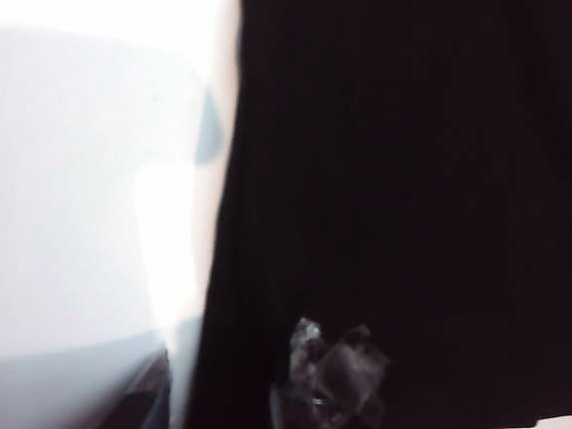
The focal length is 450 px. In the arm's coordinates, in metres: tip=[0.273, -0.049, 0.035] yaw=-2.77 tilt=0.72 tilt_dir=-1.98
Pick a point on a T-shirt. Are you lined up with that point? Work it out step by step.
T-shirt: pixel (384, 153)
Going straight down, the gripper lands at: (194, 351)
Error right in the image ≈ 0.056 m
Error up in the image ≈ 0.050 m
Image right, in the arm's axes = (cos(yaw), sin(yaw)) = (cos(-2.77), sin(-2.77)) = (-0.932, -0.363)
Image up, in the arm's axes = (-sin(yaw), cos(yaw)) = (0.363, -0.932)
Move = error right × image right + error up × image up = 0.056 × (-0.932, -0.363) + 0.050 × (0.363, -0.932) = (-0.034, -0.067) m
New position = tip + move = (0.273, -0.049) + (-0.034, -0.067) = (0.239, -0.116) m
Length of the move = √((-0.034)² + (-0.067)²) = 0.075 m
Lined up (within 0.02 m)? 0.075 ≥ 0.02, so no
